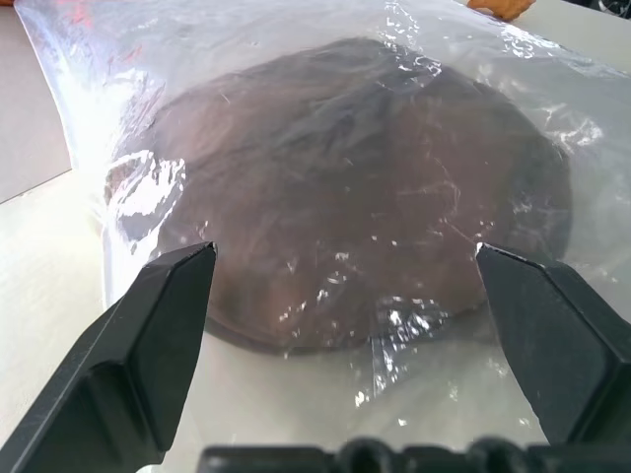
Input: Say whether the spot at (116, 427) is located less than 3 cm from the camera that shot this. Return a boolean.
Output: False
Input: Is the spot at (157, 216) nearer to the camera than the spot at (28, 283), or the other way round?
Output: The spot at (157, 216).
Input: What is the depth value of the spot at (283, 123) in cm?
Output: 13.6 cm.
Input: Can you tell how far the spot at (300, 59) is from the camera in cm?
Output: 16.1 cm.
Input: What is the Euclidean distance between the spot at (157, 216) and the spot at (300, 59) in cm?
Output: 8.9 cm.
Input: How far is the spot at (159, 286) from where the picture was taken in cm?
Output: 7.3 cm.
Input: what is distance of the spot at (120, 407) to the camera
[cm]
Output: 6.2 cm.
